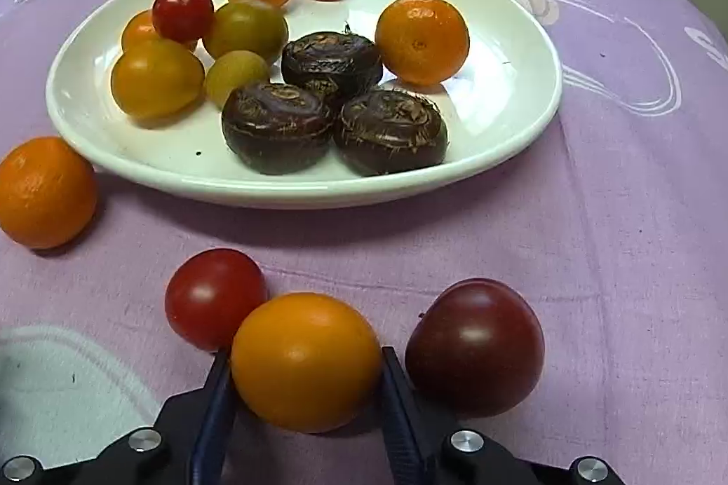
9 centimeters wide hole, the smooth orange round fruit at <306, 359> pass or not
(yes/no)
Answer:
Yes.
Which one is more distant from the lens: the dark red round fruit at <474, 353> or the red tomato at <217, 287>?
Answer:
The red tomato.
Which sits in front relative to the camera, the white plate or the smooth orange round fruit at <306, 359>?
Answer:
The smooth orange round fruit.
